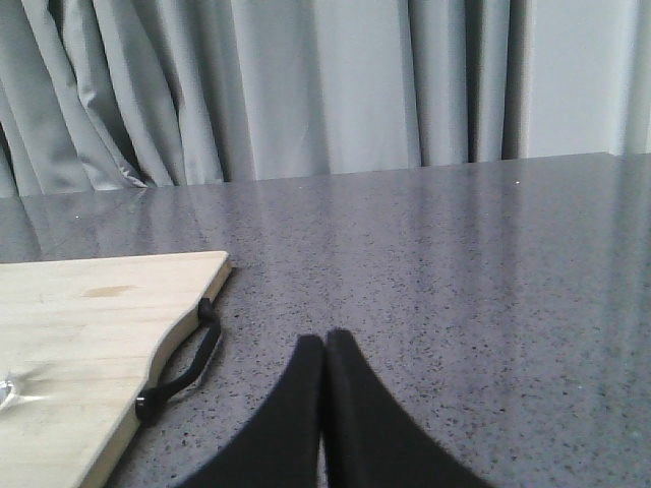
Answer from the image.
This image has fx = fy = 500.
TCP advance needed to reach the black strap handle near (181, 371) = 0.153 meters
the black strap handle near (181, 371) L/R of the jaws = left
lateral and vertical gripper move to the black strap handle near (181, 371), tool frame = left 0.086 meters; down 0.111 meters
